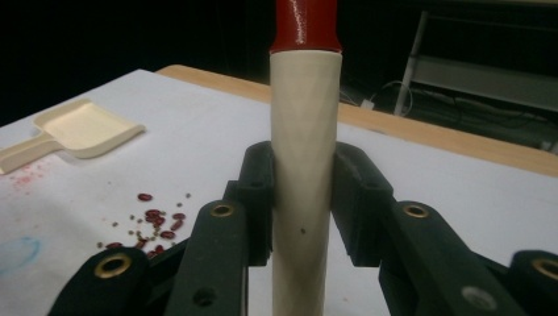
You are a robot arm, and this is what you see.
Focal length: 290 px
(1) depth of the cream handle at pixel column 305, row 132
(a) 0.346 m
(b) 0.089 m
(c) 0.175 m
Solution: (b) 0.089 m
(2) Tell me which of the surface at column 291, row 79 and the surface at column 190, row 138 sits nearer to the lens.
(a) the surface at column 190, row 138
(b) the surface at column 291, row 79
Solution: (b) the surface at column 291, row 79
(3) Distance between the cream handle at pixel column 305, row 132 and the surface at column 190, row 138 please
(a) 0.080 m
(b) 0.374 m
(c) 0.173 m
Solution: (b) 0.374 m
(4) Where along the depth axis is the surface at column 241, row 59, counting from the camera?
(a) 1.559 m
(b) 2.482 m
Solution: (a) 1.559 m
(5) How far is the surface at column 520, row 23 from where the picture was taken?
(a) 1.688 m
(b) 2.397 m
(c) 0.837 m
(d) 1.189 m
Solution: (d) 1.189 m
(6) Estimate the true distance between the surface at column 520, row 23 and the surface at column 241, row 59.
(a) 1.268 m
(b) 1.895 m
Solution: (a) 1.268 m
